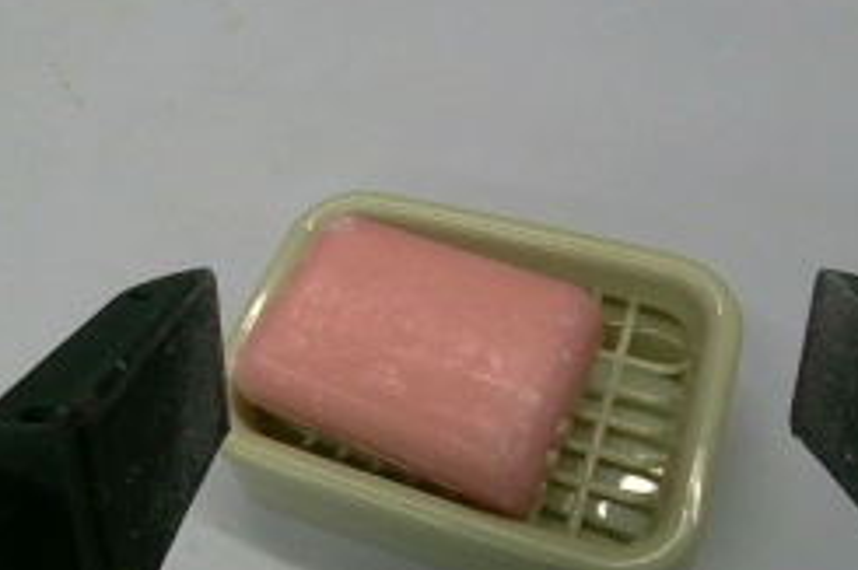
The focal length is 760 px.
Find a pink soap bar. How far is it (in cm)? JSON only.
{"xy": [418, 351], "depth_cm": 17.1}
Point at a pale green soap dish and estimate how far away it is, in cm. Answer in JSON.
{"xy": [593, 557], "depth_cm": 15.5}
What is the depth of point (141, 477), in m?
0.075
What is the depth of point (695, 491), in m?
0.160
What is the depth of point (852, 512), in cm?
18.5
